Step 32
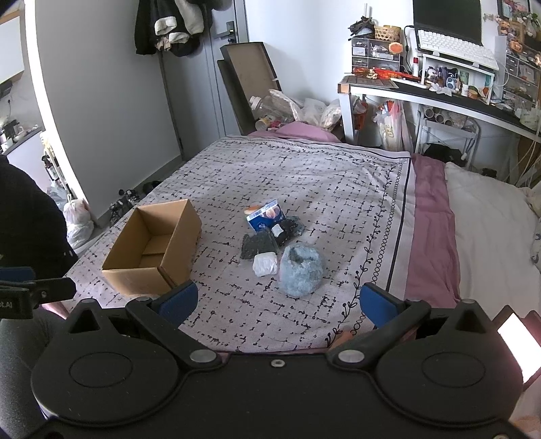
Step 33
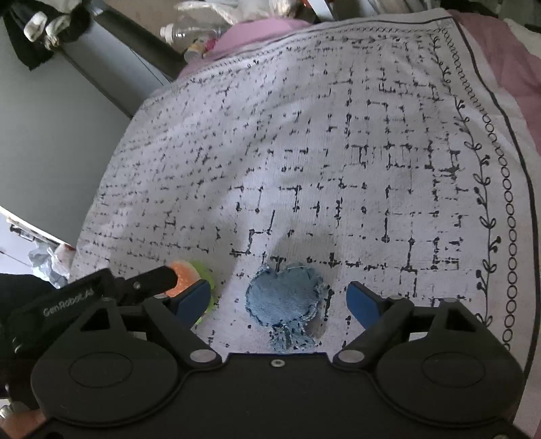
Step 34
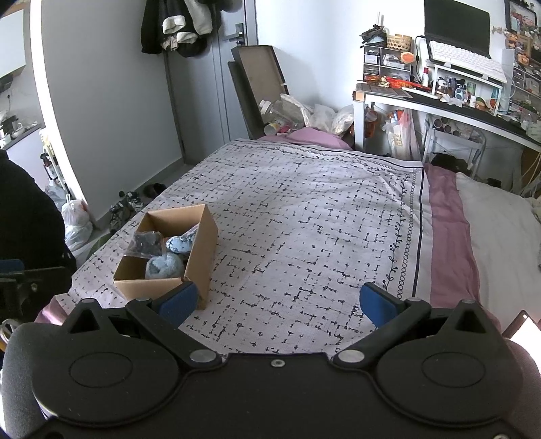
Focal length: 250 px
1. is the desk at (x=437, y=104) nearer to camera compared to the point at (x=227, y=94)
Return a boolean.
true
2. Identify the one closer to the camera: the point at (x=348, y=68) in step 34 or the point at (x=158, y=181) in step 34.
point at (x=348, y=68) in step 34
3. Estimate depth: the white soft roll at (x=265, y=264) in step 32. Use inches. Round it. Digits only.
18
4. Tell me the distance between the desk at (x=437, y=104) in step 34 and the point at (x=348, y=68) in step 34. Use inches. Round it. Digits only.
22
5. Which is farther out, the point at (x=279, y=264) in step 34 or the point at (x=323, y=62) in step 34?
point at (x=323, y=62) in step 34
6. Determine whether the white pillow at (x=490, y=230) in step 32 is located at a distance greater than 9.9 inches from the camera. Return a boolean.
true
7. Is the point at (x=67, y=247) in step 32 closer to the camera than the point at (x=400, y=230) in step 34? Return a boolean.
false
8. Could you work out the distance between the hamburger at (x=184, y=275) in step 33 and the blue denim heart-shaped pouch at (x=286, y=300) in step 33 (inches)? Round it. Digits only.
4
